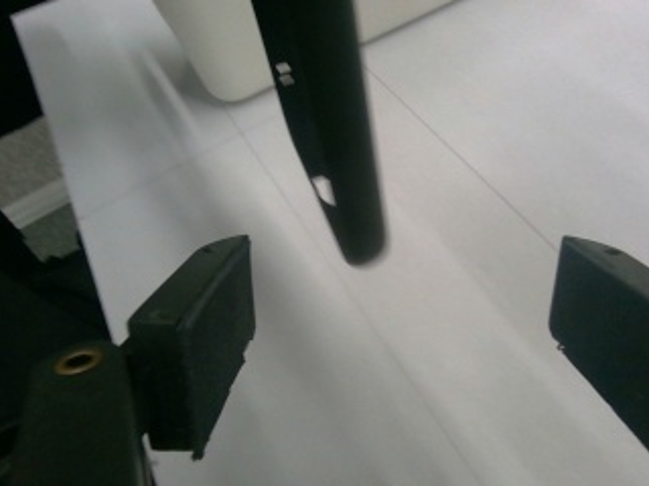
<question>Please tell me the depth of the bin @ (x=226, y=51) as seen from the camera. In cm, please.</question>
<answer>~25.6cm.</answer>
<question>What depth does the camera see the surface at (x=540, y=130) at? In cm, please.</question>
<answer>~23.5cm.</answer>
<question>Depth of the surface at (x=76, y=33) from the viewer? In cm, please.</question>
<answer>~37.0cm.</answer>
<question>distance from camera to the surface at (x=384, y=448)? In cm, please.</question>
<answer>~17.3cm.</answer>
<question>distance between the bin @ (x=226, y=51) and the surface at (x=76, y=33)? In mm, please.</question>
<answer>~192mm.</answer>
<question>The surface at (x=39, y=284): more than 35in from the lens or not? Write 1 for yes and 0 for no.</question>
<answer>0</answer>
